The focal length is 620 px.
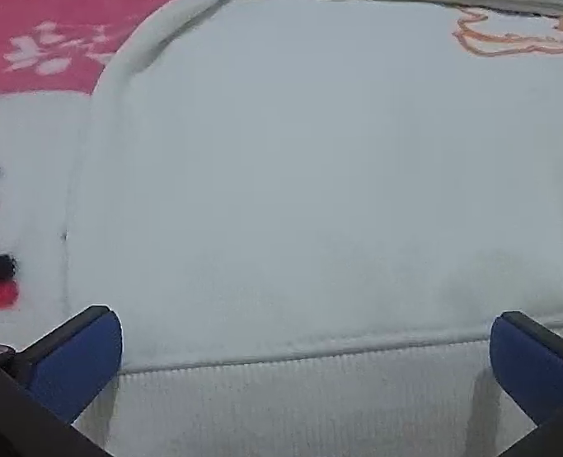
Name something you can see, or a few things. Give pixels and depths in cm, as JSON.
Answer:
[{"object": "white sweatshirt", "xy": [428, 166], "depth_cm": 22.1}]

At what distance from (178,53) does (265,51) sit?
4.5cm

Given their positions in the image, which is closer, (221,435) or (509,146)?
(221,435)

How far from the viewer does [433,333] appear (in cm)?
16.1

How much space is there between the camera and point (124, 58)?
26.4cm

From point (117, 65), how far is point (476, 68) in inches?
7.09

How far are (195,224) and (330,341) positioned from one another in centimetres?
5.8

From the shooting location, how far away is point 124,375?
153 mm

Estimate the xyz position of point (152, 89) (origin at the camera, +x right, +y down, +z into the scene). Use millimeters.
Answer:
(-56, -59, 258)

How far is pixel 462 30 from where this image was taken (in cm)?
35.9

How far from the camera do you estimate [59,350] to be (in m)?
0.113

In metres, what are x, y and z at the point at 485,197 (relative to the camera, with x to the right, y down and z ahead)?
(0.071, -0.010, 0.206)

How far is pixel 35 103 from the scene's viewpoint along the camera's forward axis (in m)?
0.243

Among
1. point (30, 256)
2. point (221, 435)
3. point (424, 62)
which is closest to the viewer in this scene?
point (221, 435)

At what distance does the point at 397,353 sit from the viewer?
0.519 ft

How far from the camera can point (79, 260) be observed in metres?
0.176

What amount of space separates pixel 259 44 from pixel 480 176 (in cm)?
15.0

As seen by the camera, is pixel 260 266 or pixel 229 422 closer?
pixel 229 422
